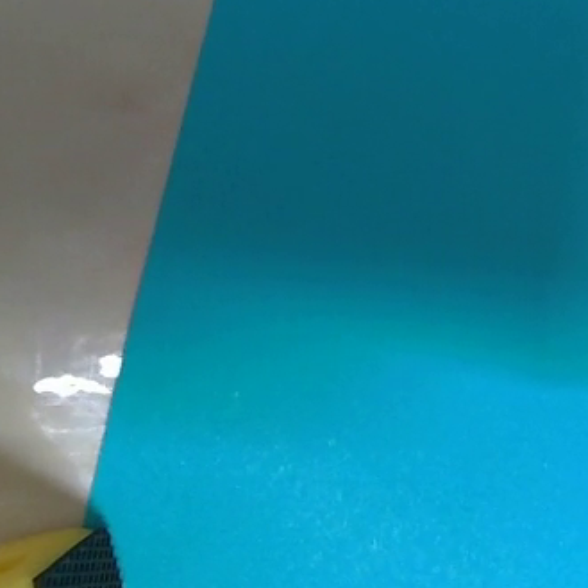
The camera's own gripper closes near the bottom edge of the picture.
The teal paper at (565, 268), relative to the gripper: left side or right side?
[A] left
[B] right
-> B
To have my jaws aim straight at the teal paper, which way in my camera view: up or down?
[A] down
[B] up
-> B
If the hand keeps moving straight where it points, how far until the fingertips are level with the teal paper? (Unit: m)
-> 0.022 m
